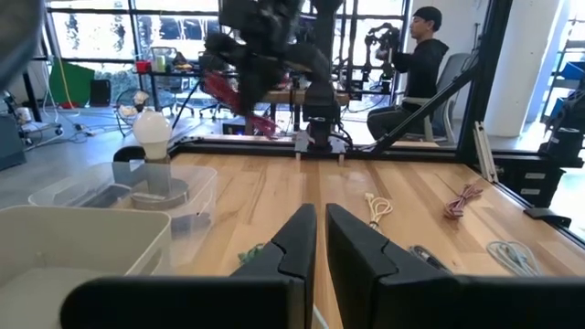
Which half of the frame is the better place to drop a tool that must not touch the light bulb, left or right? right
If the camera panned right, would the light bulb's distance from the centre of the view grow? yes
